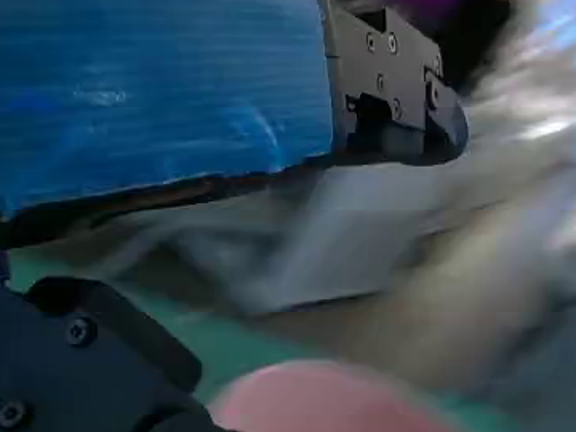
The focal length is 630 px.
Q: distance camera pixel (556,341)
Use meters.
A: Depth: 1.059 meters.
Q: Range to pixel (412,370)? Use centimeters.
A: 192.7 centimeters from the camera.
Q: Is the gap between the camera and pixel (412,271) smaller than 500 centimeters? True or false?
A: True
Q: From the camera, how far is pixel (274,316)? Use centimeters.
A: Roughly 180.6 centimeters.
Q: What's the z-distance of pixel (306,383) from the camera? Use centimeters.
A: The camera is 36.2 centimeters from pixel (306,383).
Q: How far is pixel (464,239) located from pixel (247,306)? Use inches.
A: The distance is about 74.4 inches.
